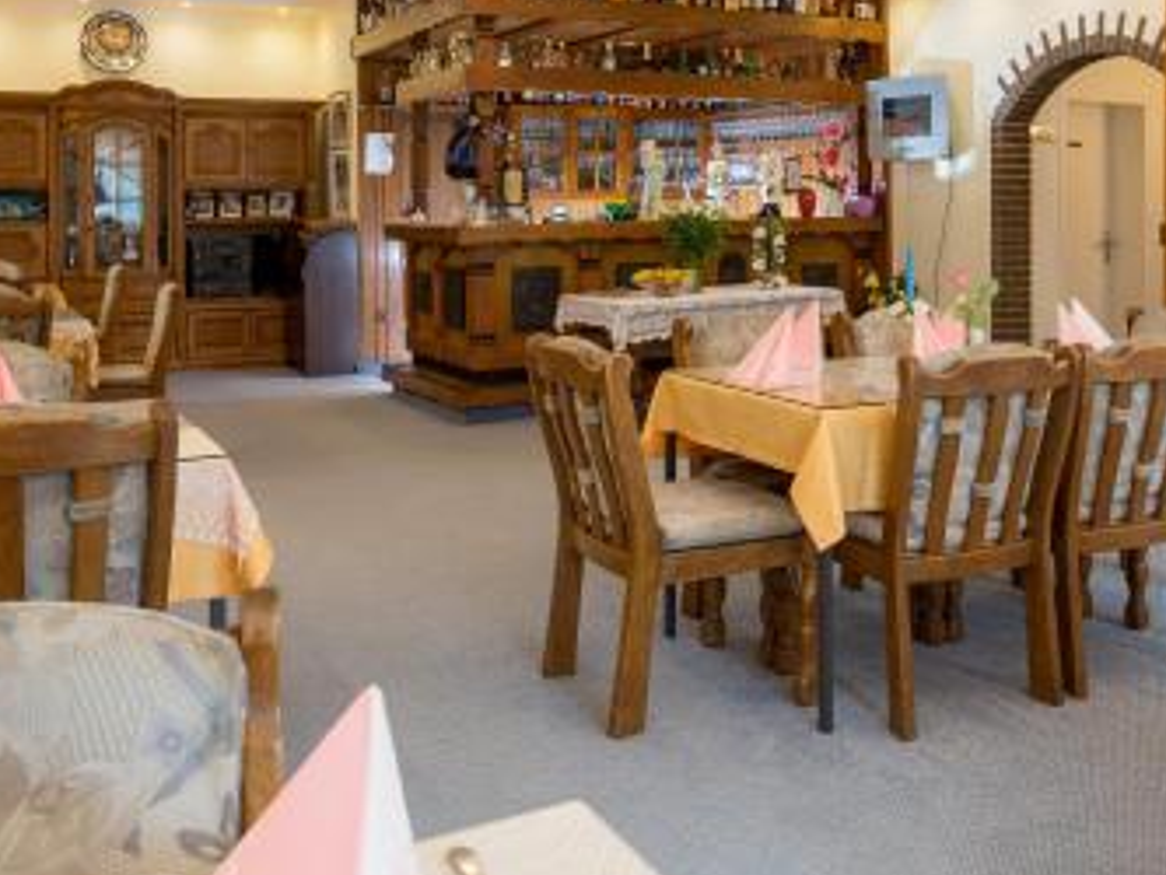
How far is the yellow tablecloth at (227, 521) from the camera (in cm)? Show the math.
Endpoints: (188, 418), (177, 604)
Physical size ≈ 38.7 cm
Size in the image = √((188 - 177)² + (604 - 418)²) = 186 px
Focal length ≈ 1410 px
Depth = focal length × physical size / size in the image = 1410 × 38.7 / 186 = 293.4 cm
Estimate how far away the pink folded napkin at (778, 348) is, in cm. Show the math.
Endpoints: (729, 372), (823, 372)
Physical size ≈ 28.3 cm
Size in the image = 823 - 729 = 94 px
Depth = focal length × physical size / size in the image = 1410 × 28.3 / 94 = 424.5 cm
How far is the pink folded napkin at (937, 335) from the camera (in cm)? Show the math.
Endpoints: (912, 335), (968, 335)
Physical size ≈ 18.4 cm
Size in the image = 968 - 912 = 56 px
Depth = focal length × physical size / size in the image = 1410 × 18.4 / 56 = 463.3 cm
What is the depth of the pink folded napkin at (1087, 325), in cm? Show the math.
Endpoints: (1055, 336), (1112, 337)
Physical size ≈ 18.3 cm
Size in the image = √((1112 - 1055)² + (337 - 336)²) = 57 px
Depth = focal length × physical size / size in the image = 1410 × 18.3 / 57 = 452.7 cm
